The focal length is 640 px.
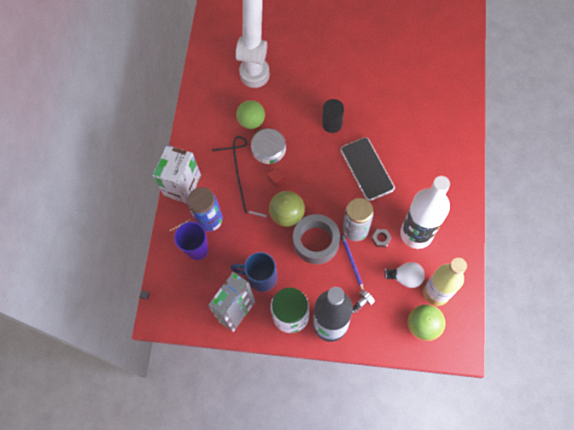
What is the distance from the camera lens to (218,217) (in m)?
1.483

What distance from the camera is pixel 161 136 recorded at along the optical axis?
2.245 metres

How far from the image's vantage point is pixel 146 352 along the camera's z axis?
2.309 meters

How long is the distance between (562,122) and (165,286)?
1.918m

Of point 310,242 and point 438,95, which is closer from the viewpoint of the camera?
point 310,242

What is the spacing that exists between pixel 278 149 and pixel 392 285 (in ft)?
1.394

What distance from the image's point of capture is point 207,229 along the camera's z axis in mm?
1511

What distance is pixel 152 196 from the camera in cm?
219.7

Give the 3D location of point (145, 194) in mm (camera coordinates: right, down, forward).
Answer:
(-470, -70, 2113)

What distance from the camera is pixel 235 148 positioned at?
1.597m

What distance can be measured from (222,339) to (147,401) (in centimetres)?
102.2

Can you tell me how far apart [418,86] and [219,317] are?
78.9 centimetres

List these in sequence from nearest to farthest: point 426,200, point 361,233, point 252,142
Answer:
point 426,200 → point 361,233 → point 252,142

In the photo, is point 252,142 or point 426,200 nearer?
point 426,200

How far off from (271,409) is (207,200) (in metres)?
1.146

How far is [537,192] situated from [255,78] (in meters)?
1.435

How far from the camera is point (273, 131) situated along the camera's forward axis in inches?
62.04

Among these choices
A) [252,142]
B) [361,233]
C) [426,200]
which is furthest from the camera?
[252,142]

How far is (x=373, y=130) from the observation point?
1.607 metres

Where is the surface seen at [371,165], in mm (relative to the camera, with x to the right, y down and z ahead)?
(206, -120, 1565)

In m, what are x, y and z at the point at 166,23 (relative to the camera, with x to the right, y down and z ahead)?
(-0.412, -0.653, 2.167)

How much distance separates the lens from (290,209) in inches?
57.53

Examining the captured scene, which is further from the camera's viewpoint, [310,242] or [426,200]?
[310,242]
